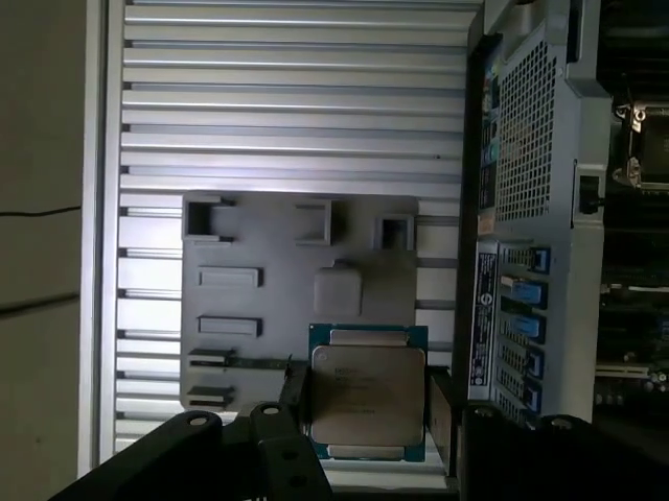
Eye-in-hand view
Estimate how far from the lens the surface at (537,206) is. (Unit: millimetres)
253 mm.

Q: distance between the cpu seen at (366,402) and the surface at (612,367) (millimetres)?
Roughly 302 mm.

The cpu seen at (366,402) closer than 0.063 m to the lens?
No

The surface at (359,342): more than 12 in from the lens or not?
No

